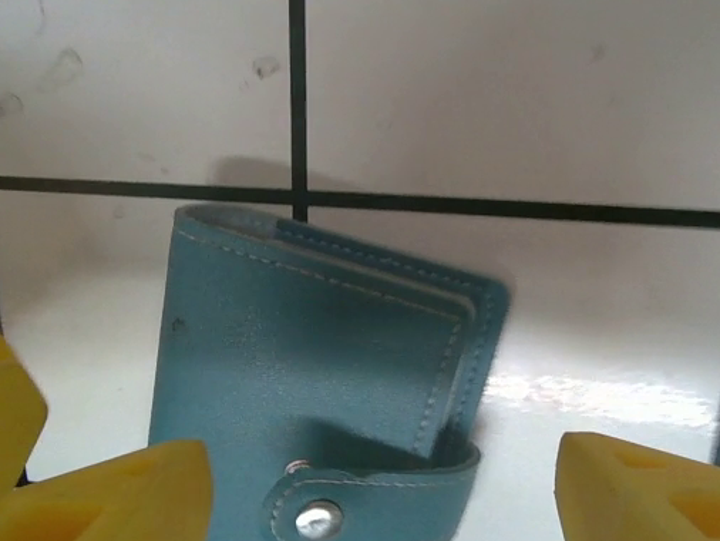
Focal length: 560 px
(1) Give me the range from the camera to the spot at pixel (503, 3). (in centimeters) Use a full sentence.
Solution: The camera's distance to the spot at pixel (503, 3) comes out to 11.3 cm.
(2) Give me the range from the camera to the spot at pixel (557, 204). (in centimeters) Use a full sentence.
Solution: The camera's distance to the spot at pixel (557, 204) comes out to 12.0 cm.
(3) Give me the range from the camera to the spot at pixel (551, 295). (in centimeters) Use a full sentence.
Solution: The camera's distance to the spot at pixel (551, 295) comes out to 12.6 cm.
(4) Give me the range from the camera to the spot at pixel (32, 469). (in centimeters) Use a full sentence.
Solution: The camera's distance to the spot at pixel (32, 469) comes out to 18.6 cm.
